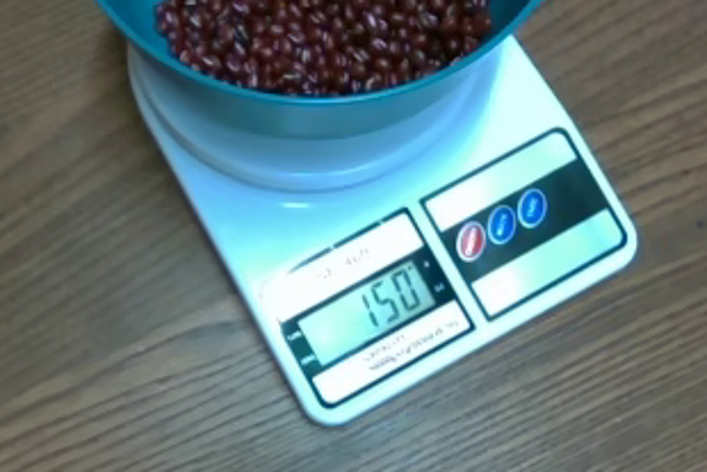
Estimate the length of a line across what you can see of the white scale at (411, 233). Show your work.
Physical size: about 15.1 cm
Opposite edges: (217, 247), (537, 72)
Size in the image = sqrt((537 - 217)^2 + (247 - 72)^2) = 365 px
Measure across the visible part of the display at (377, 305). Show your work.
Physical size: about 5.1 cm
Opposite edges: (311, 343), (422, 281)
Size in the image = sqrt((422 - 311)^2 + (343 - 281)^2) = 127 px
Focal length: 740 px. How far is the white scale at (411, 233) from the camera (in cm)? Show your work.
Depth = focal length * physical size / size in the image = 740 * 15.1 / 365 = 30.6 cm
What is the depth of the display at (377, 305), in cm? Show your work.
Depth = focal length * physical size / size in the image = 740 * 5.1 / 127 = 29.7 cm
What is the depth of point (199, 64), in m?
0.28
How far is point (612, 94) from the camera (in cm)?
32.7
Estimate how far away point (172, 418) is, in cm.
30.2
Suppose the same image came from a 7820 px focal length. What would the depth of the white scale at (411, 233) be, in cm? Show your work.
Depth = focal length * physical size / size in the image = 7820 * 15.1 / 365 = 323.5 cm
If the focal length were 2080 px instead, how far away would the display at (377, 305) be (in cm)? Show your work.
Depth = focal length * physical size / size in the image = 2080 * 5.1 / 127 = 83.5 cm
